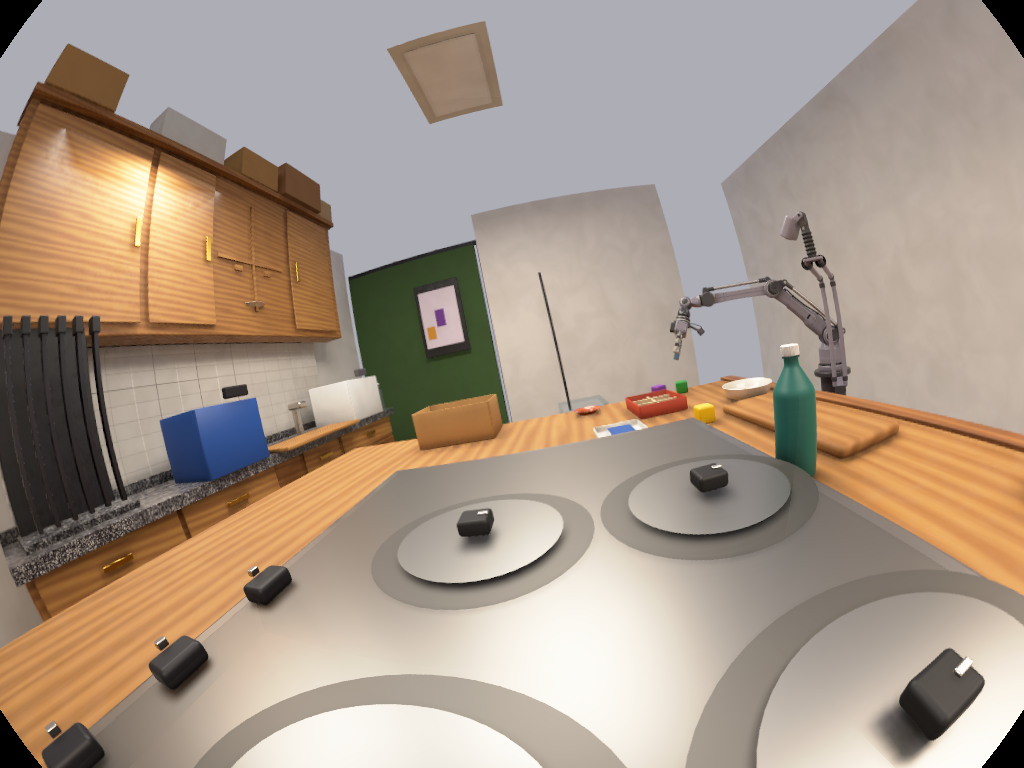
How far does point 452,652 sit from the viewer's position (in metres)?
0.252

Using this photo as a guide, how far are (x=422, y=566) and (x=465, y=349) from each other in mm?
3852

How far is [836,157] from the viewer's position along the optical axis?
175.3 centimetres

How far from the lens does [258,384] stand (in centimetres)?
239.8

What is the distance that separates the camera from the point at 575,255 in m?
3.987

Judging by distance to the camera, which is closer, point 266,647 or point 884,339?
point 266,647

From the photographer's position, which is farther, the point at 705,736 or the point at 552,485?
the point at 552,485

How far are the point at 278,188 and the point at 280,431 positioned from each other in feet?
6.956

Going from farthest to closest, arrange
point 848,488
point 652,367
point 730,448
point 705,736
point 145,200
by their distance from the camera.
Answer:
point 652,367 > point 145,200 > point 730,448 > point 848,488 > point 705,736

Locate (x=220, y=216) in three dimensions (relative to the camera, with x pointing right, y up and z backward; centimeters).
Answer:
(-205.0, 117.8, -180.2)

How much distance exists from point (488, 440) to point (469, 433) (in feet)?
0.243

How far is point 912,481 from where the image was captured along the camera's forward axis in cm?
29.1

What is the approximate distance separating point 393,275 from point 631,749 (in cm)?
465.9

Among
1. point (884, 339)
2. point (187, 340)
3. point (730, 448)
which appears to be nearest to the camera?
point (730, 448)

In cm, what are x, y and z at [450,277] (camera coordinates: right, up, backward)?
(-73.1, 126.6, -418.1)

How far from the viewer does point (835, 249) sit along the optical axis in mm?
2197

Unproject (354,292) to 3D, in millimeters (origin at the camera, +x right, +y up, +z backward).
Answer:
(-2025, 1177, -4307)

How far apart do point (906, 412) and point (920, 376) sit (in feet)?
7.818

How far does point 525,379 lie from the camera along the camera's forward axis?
417.6cm

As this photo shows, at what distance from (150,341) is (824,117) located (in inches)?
200.81

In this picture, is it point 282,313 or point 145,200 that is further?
point 282,313

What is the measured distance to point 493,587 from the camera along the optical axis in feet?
1.133

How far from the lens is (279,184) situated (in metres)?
2.438
